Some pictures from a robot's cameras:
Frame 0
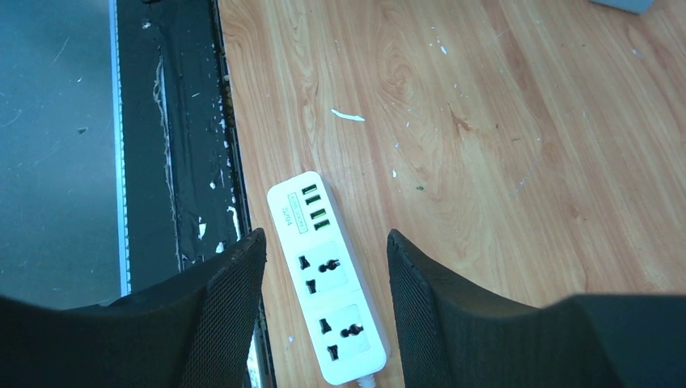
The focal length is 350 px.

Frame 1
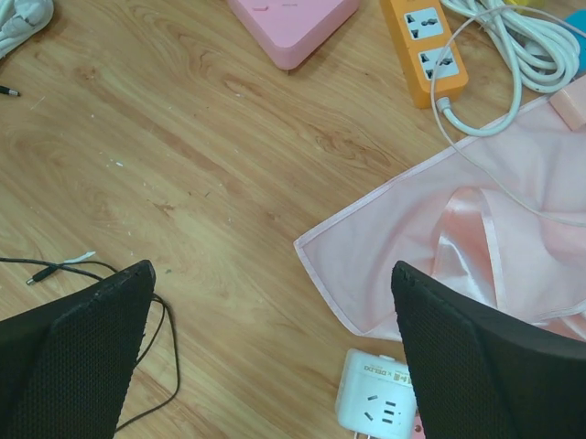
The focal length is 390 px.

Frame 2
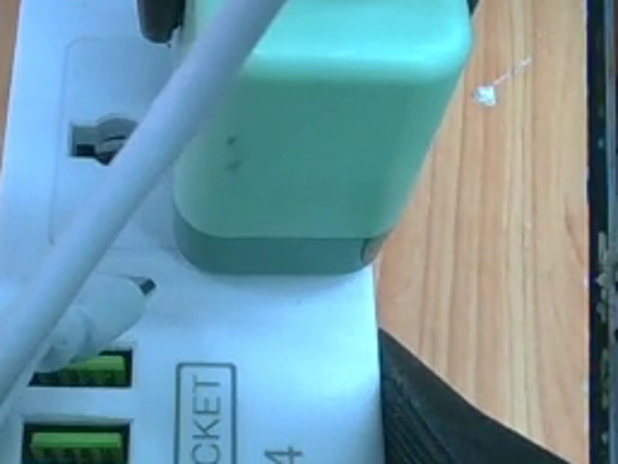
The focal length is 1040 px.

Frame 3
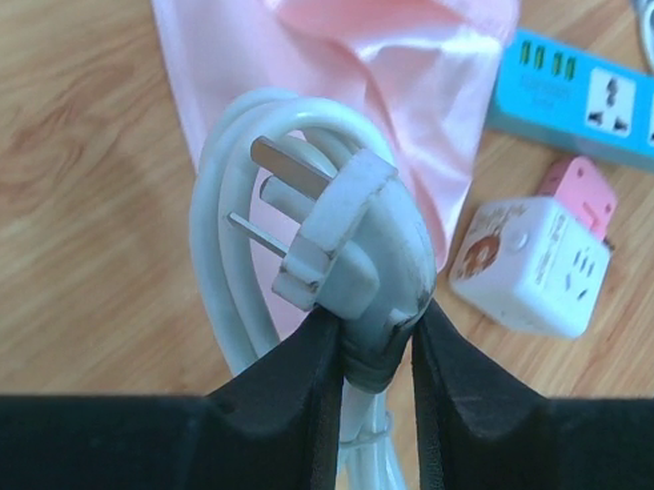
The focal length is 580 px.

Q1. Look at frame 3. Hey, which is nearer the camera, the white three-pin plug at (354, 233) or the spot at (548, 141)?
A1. the white three-pin plug at (354, 233)

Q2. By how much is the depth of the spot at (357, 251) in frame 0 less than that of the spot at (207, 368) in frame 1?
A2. 3.0 inches

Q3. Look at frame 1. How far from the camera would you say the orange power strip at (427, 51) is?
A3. 15.9 inches

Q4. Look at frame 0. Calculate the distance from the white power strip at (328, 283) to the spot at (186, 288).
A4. 7.3 inches

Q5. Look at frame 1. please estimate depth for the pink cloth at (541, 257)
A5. 12.9 inches

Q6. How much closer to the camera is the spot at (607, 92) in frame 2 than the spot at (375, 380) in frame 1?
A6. 3.9 inches

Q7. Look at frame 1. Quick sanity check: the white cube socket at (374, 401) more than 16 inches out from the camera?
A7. nope

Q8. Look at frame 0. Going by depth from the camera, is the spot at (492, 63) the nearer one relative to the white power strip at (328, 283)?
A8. nope

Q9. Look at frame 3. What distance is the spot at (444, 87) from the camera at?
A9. 10.9 inches

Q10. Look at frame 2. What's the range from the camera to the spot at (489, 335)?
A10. 6.7 inches

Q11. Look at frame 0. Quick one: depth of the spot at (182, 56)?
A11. 15.0 inches

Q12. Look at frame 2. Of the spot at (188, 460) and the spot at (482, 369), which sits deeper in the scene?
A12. the spot at (482, 369)

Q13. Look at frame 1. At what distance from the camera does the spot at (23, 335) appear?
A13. 3.0 inches

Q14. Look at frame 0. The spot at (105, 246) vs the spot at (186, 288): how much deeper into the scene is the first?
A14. 10.3 inches

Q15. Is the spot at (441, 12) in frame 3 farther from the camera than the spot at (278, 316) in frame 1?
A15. nope

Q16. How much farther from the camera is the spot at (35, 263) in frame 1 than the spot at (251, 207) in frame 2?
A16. 11.3 inches

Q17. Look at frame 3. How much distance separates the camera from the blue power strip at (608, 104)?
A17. 12.5 inches

